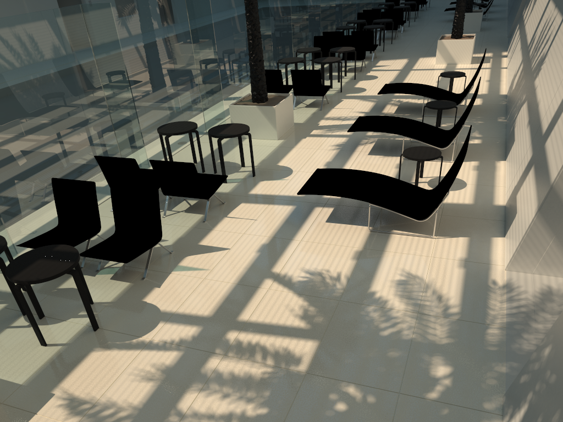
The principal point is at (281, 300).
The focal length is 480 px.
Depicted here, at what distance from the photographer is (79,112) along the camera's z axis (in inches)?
273

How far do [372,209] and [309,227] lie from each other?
101cm

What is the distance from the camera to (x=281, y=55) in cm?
1338

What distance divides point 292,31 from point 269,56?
2874 mm

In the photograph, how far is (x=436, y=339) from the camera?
14.8ft

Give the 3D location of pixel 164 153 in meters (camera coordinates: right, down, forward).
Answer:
(-2.08, -2.59, 8.48)

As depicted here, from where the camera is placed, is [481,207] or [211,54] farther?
[211,54]

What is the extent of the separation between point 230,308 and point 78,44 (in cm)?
462

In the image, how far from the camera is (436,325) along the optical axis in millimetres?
4696

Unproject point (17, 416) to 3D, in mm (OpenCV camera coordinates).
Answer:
(-2261, 999, 4102)

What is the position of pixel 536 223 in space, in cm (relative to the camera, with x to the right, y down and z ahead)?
(263, -79, 495)

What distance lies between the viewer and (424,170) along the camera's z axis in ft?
25.8

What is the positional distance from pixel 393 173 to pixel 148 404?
18.4ft

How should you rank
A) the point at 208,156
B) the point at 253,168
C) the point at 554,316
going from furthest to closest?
the point at 208,156 → the point at 253,168 → the point at 554,316

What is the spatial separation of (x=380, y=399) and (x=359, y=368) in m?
0.39

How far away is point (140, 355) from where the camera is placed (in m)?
4.63

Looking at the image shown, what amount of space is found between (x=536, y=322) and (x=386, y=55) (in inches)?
553

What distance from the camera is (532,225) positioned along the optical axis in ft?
16.3

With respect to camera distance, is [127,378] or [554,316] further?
[554,316]

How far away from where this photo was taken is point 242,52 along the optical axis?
443 inches

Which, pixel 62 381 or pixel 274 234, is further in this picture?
pixel 274 234

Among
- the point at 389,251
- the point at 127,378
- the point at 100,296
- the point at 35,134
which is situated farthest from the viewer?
the point at 35,134

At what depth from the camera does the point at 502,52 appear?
15.1 m
